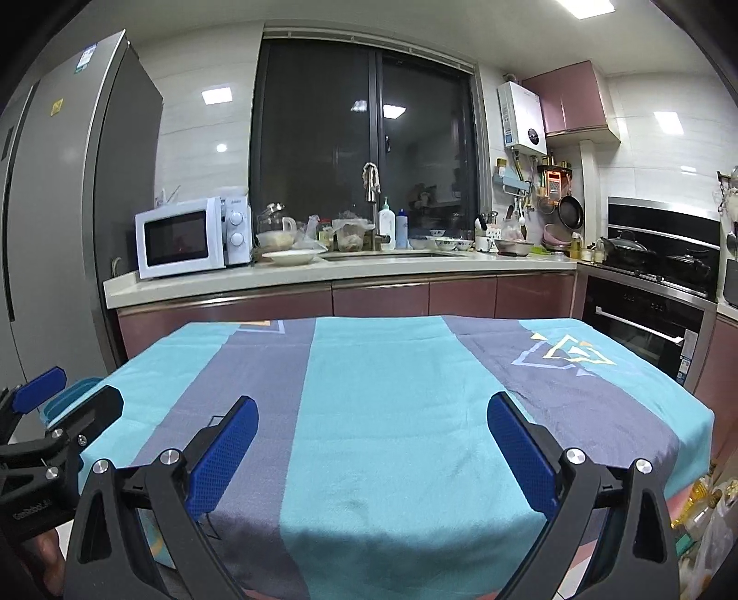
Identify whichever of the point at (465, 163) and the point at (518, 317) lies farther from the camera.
The point at (465, 163) is the farther one.
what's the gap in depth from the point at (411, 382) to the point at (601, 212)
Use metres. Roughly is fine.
1.1 m, approximately.
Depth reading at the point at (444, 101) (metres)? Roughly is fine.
Looks like 1.5 m.
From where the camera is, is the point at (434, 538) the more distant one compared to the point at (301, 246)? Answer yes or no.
No
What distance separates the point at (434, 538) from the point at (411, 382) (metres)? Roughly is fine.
That's roughly 0.2 m.
